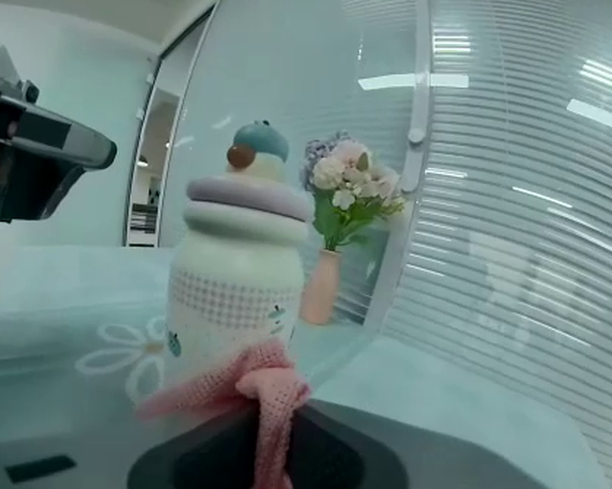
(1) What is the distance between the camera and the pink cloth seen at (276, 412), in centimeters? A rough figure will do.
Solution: 7
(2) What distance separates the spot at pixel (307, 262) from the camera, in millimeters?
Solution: 541
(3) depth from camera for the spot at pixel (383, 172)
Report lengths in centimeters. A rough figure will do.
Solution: 30
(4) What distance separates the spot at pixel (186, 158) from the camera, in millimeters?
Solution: 911
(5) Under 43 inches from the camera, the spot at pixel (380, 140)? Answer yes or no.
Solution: Yes
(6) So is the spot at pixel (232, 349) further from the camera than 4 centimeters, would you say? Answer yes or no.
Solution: Yes
